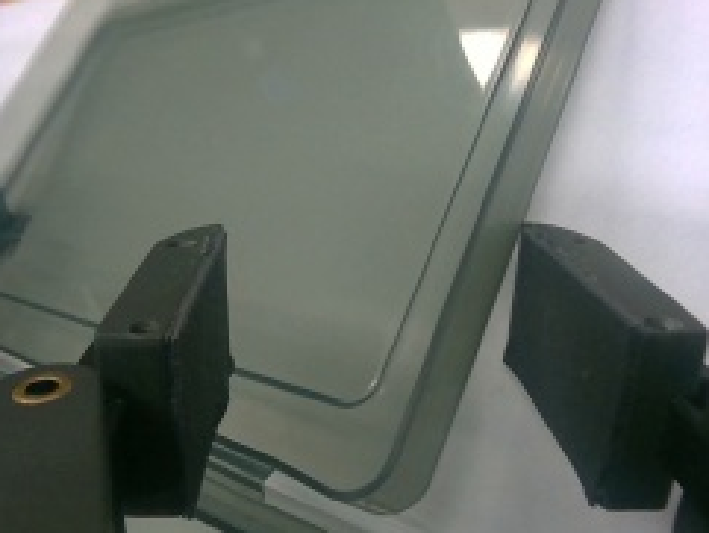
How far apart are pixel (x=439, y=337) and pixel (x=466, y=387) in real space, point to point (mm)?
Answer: About 11 millimetres.
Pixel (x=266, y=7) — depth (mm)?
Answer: About 200 millimetres.
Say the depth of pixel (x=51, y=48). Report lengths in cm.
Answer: About 27.7 centimetres.
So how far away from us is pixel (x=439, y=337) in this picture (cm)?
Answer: About 10.2 centimetres.
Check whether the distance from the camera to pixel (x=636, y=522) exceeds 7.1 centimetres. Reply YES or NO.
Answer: YES.
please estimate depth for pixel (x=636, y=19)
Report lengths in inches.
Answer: About 4.8 inches.
